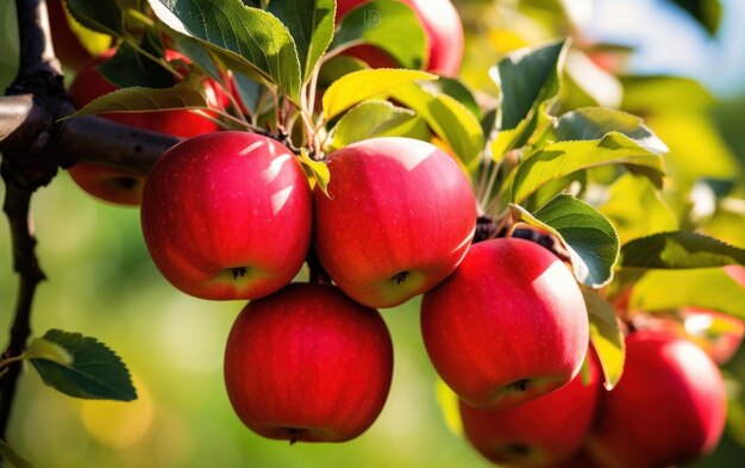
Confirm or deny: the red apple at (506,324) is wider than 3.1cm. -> Yep.
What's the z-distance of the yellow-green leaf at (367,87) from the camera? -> About 65.3cm.
